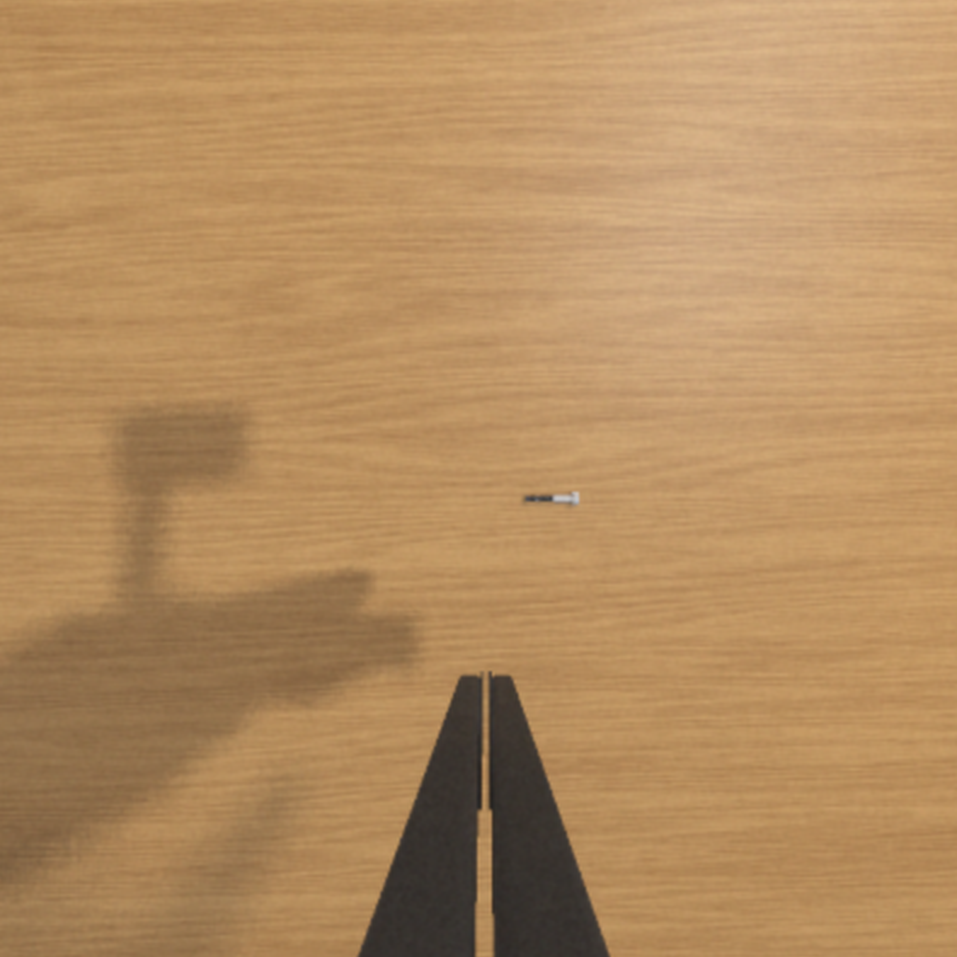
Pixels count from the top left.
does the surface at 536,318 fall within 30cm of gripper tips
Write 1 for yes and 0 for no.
1
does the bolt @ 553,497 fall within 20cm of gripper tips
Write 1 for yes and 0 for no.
1
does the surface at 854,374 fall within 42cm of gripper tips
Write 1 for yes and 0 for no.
1
